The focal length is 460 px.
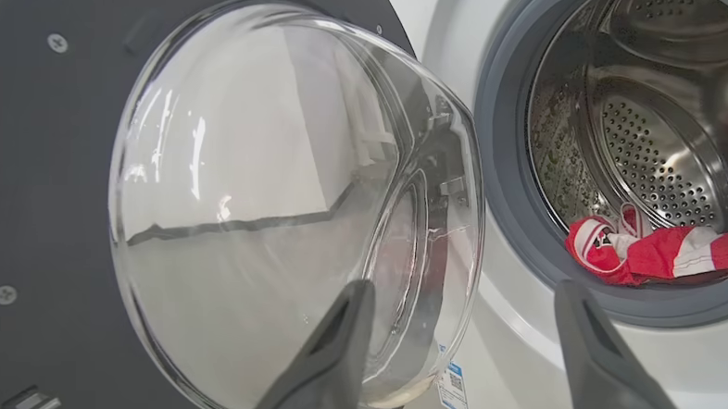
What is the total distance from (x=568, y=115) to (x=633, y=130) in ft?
0.38

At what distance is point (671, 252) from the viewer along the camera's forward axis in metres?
0.42

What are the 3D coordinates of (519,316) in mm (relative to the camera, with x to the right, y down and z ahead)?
(196, 141, 541)

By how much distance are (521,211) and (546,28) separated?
20.2 cm

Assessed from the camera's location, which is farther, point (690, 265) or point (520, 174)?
point (520, 174)

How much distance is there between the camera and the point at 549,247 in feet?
1.67

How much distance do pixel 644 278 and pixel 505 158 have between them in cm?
20.9

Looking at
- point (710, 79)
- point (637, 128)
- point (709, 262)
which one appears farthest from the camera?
point (637, 128)

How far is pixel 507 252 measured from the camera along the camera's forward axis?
21.06 inches

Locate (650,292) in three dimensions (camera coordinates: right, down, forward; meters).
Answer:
(0.294, 0.089, 0.414)

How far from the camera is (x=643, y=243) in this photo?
447 mm

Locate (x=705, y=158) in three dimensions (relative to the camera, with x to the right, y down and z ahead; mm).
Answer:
(528, -78, 628)

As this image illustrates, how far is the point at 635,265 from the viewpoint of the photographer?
44.2 centimetres

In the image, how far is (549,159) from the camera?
726mm

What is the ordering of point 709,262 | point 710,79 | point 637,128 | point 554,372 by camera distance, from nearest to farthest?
point 709,262 < point 554,372 < point 710,79 < point 637,128

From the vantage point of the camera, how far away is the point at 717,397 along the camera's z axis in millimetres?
343

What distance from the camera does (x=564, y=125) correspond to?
75.4cm

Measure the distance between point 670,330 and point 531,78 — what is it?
32.1cm

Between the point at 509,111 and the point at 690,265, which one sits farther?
the point at 509,111

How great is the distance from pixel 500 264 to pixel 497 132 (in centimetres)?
16.3

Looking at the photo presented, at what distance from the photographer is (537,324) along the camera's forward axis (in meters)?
0.52

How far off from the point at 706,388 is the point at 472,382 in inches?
13.71
